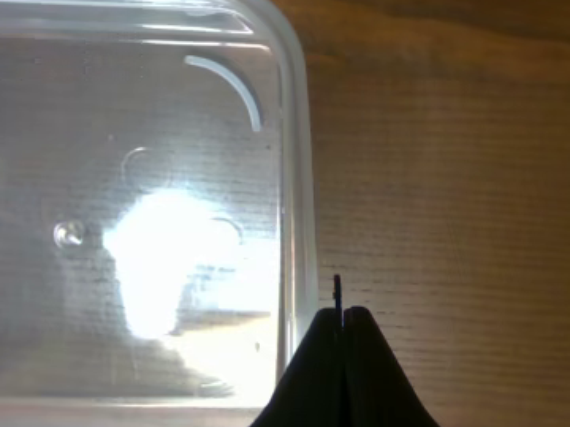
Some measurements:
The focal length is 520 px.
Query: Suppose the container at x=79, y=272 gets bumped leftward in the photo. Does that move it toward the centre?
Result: No
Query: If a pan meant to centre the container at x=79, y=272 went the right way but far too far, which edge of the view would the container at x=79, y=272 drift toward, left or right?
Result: Right
